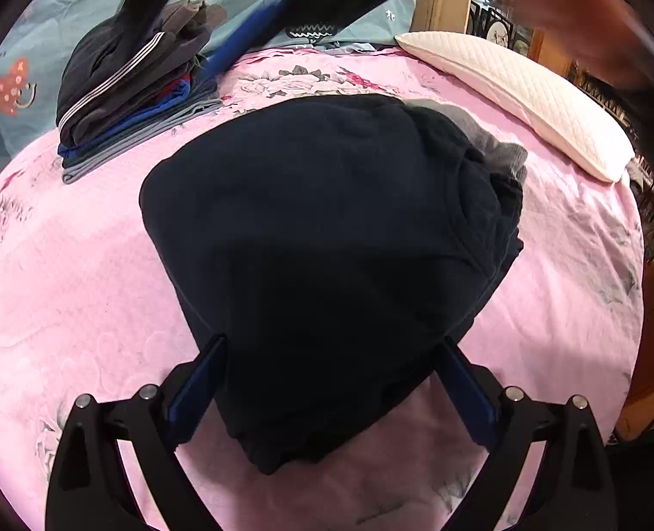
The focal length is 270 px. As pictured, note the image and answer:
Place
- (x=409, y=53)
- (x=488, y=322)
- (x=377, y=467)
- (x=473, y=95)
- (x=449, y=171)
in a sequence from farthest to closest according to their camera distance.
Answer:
(x=409, y=53)
(x=473, y=95)
(x=488, y=322)
(x=449, y=171)
(x=377, y=467)

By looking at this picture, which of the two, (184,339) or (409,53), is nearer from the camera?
(184,339)

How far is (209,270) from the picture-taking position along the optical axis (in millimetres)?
102

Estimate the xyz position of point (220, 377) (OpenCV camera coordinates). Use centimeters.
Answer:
(-4.3, 4.5, 9.3)

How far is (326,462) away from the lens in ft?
0.31

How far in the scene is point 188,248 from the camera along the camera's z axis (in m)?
0.11

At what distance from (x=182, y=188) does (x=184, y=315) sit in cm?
7.3

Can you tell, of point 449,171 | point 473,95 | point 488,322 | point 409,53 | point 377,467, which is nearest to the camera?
point 377,467

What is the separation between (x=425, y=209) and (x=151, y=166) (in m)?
0.27

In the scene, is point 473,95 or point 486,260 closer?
point 486,260

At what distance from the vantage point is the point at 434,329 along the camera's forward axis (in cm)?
10.1

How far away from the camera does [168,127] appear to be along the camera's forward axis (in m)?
0.27

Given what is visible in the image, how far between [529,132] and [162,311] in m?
0.66

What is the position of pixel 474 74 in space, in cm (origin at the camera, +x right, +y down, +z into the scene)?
(33.8, -44.0, 41.9)

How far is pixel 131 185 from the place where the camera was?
0.21 meters

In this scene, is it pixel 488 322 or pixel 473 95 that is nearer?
pixel 488 322

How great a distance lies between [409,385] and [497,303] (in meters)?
0.09

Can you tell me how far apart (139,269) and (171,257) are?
74 mm

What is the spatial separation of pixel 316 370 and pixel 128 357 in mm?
119

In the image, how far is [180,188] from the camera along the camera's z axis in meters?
0.11

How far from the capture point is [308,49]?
465 mm

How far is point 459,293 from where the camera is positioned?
10.3cm

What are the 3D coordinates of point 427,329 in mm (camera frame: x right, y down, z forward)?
(41, 26, 100)
